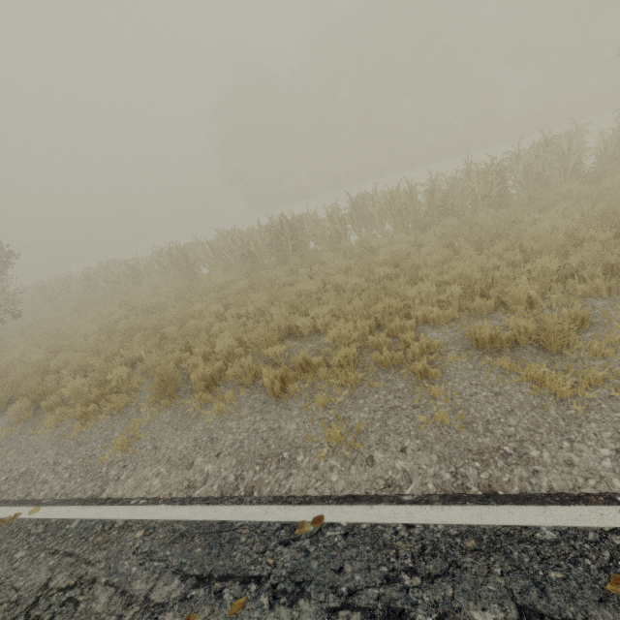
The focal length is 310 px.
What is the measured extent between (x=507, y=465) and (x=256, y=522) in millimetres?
2555

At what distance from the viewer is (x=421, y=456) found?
134 inches

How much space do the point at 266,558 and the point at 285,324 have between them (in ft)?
15.9

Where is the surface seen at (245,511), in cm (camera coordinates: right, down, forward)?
(-68, 214, 328)

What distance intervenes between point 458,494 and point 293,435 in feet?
6.92

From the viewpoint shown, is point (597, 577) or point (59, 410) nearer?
point (597, 577)

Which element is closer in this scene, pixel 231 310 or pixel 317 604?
pixel 317 604

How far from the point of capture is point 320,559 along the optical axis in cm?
266

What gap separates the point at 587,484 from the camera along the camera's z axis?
2.67m

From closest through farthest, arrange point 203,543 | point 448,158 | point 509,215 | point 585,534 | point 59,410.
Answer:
point 585,534 → point 203,543 → point 59,410 → point 509,215 → point 448,158

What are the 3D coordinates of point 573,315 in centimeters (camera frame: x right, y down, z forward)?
(343, 7, 402)

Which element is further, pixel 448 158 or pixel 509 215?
pixel 448 158

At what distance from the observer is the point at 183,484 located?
3996 mm

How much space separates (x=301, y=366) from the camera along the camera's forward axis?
5.31 metres

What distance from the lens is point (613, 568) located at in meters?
2.09

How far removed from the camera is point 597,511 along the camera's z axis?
94.9 inches

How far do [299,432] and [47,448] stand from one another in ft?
16.6

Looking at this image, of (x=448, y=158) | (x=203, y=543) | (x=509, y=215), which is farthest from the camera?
(x=448, y=158)

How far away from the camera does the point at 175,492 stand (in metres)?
3.92

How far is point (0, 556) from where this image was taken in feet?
12.1
